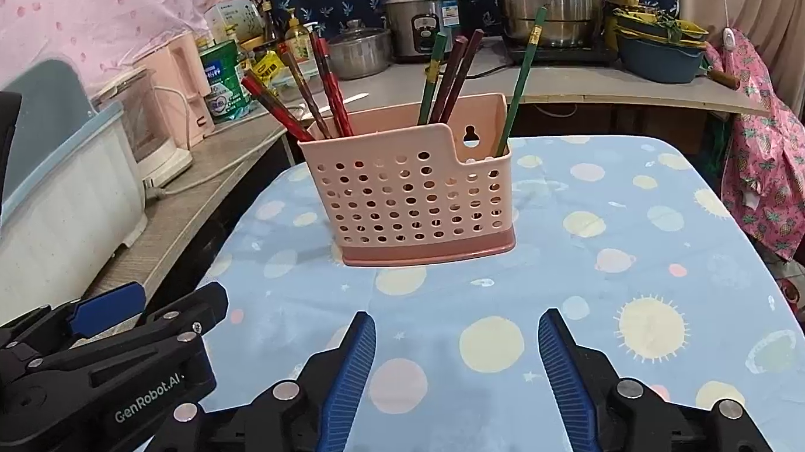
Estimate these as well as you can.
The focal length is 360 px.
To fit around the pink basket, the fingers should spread 0.178 meters.
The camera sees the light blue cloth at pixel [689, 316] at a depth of 0.268 meters.
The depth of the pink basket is 0.317 meters.
